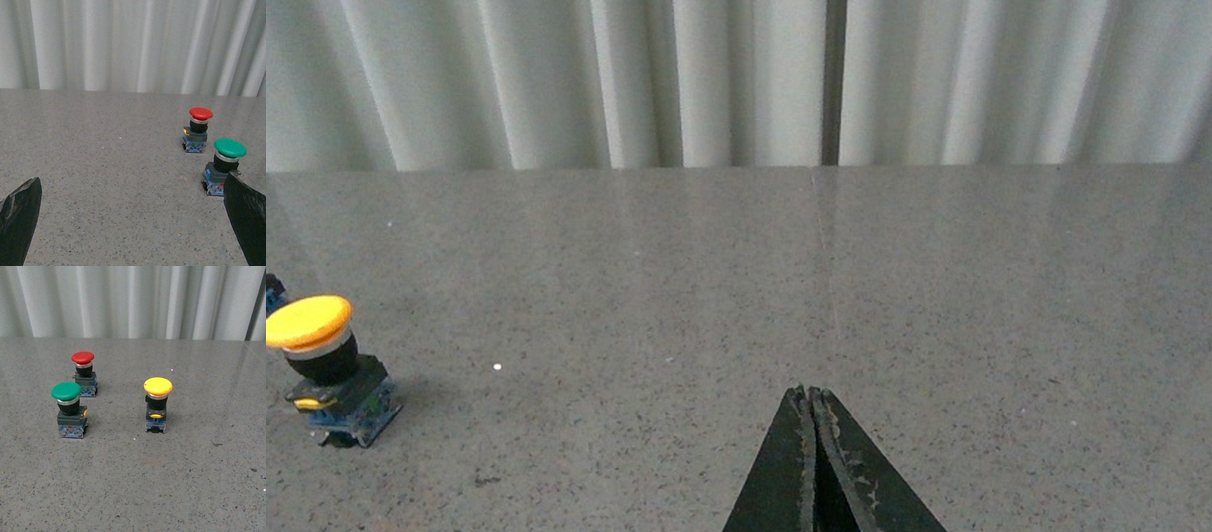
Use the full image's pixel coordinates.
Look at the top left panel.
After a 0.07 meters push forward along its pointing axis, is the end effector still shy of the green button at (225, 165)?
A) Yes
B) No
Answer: A
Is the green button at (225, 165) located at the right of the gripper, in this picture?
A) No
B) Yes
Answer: B
